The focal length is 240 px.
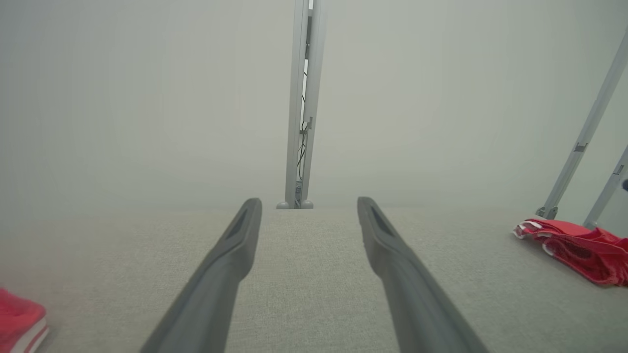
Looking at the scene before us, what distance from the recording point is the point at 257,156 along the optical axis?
0.69 meters

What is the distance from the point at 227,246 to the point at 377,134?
70.0cm

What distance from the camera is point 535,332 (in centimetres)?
23.5

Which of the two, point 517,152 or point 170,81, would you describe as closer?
point 170,81

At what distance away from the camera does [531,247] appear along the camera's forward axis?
1.285ft

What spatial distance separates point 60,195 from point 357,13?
91.6cm

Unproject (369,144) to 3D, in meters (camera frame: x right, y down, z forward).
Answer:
(0.170, -0.075, 0.734)

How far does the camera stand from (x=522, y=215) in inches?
21.13

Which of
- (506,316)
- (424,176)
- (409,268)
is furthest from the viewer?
(424,176)

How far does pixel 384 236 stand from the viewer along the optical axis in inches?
3.19

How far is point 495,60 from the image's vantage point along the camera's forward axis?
2.258 ft

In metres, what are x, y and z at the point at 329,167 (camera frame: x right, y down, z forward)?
(0.051, -0.005, 0.748)

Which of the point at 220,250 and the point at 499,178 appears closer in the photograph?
the point at 220,250

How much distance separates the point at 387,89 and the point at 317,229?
0.48 metres

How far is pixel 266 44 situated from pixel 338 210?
0.43 m

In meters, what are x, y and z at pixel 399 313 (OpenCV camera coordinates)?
(0.024, 0.040, 0.066)

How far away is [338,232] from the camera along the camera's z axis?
1.271 feet

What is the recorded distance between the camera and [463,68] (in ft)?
2.25

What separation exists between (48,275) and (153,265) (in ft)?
0.36

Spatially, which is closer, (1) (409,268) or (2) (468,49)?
(1) (409,268)

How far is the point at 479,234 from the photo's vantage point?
0.42 m

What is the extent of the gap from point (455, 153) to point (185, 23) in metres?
0.84

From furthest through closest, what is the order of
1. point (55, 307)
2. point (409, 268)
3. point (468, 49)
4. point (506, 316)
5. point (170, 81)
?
point (468, 49), point (170, 81), point (506, 316), point (55, 307), point (409, 268)
